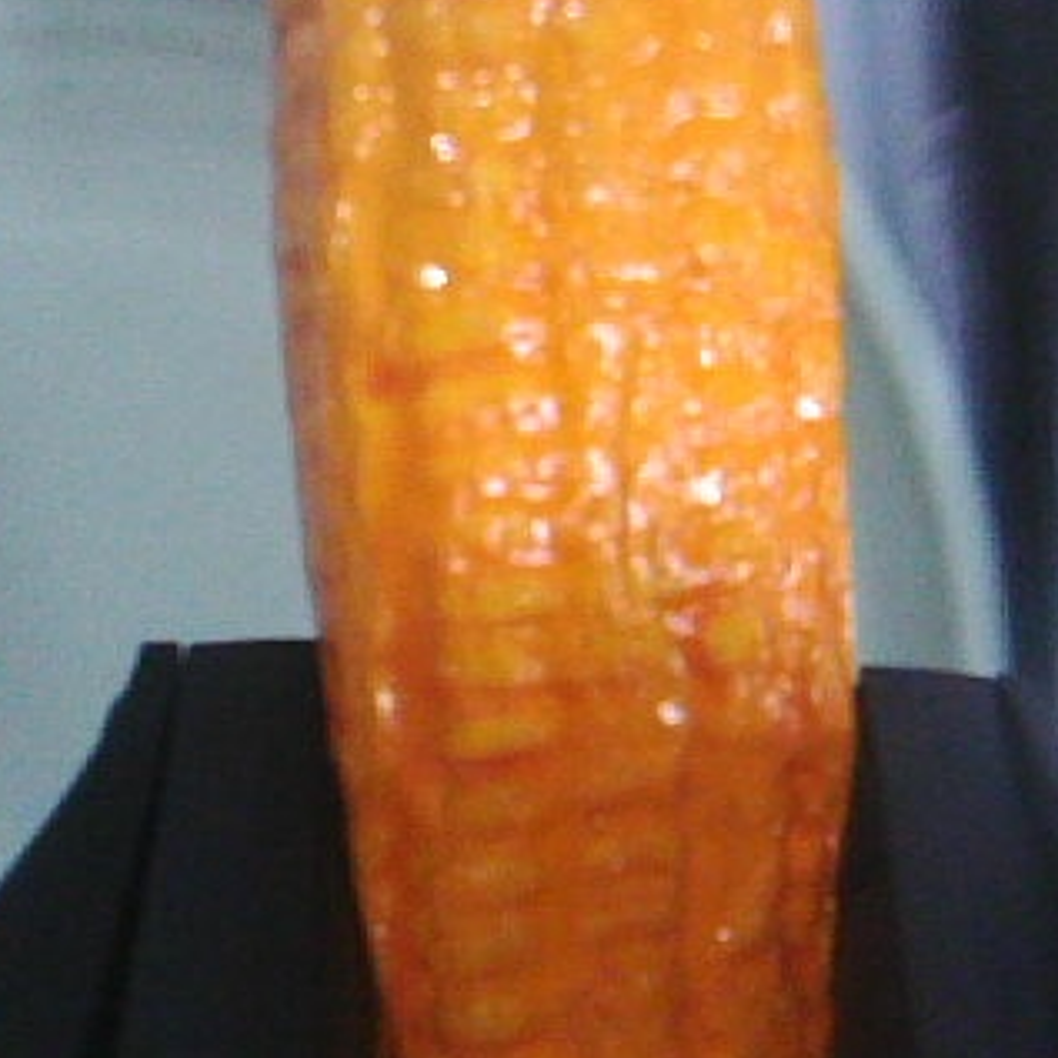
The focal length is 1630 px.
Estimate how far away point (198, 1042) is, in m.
0.08
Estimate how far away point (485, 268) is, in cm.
9.0
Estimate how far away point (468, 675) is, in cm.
9.0
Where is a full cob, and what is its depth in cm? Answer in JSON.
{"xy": [579, 452], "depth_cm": 9.0}
